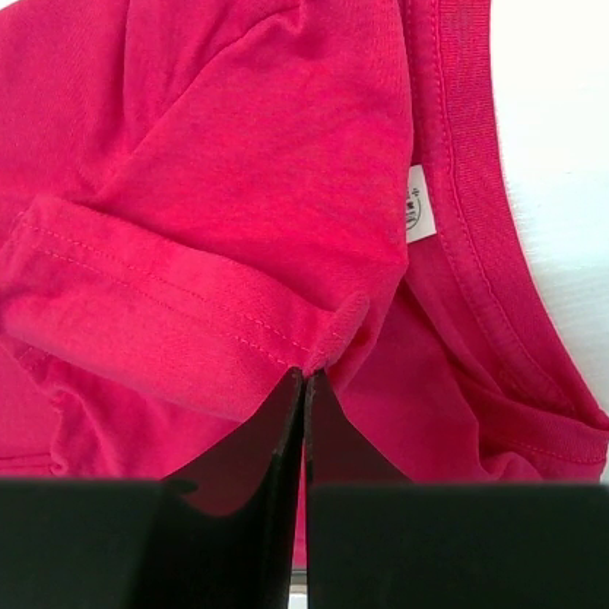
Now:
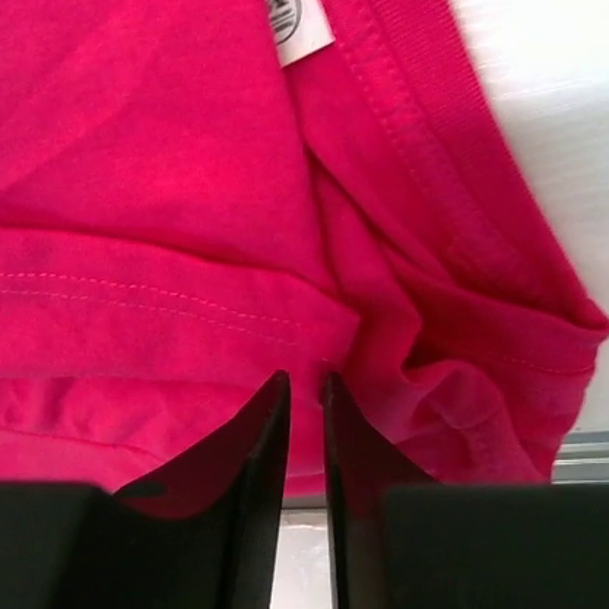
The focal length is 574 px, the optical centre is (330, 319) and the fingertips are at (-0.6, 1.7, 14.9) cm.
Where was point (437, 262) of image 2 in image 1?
[495, 382]
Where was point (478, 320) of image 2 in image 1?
[523, 420]
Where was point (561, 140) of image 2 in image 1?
[574, 298]
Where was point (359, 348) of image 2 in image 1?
[440, 438]
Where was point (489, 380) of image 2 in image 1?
[533, 467]
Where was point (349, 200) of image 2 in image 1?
[440, 342]
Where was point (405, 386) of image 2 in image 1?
[482, 474]
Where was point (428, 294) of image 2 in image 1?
[489, 403]
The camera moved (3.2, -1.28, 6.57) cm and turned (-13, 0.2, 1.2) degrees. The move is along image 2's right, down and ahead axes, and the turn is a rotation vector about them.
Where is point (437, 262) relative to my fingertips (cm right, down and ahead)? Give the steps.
Match in image 1: (495, 382)
Lens distortion: small
Without the rotation = (495, 382) rotated by (13, -0.2, -1.2) degrees = (493, 248)
Parallax in x = 493 - 437 = 56 px
Pixels from centre = 493 - 330 = 163 px
Depth = (focal length · move right - pixels from centre · move ahead) / parallax = (574 · 3.2 - 163 · 6.57) / 56 = (1836.8 - 1070.91) / 56 = 765.89 / 56 = 13.7 cm
Right of the camera = (x - centre x) · depth / focal length = (437 - 330) · 13.7 / 574 = 2.6 cm
Down from the camera = (y - centre y) · depth / focal length = (262 - 319) · 13.7 / 574 = -1.4 cm
Offset = (right, down, depth) - fingertips = (2.6, -1.4, 13.7) - (-0.6, 1.7, 14.9) = (3.2, -3.1, -1.2) cm
Between the fingers? no
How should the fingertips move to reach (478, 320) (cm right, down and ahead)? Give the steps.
Match in image 1: (523, 420)
Lens distortion: small
Without the rotation = (523, 420) rotated by (13, -0.2, -1.2) degrees = (519, 285)
Parallax in x = 519 - 478 = 41 px
Pixels from centre = 519 - 330 = 189 px
Depth = (focal length · move right - pixels from centre · move ahead) / parallax = (574 · 3.2 - 189 · 6.57) / 41 = (1836.8 - 1241.73) / 41 = 595.07 / 41 = 14.5 cm
Right of the camera = (x - centre x) · depth / focal length = (478 - 330) · 14.5 / 574 = 3.7 cm
Down from the camera = (y - centre y) · depth / focal length = (320 - 319) · 14.5 / 574 = 0.0 cm
Offset = (right, down, depth) - fingertips = (3.7, 0.0, 14.5) - (-0.6, 1.7, 14.9) = (4.3, -1.7, -0.4) cm
Between the fingers? maybe
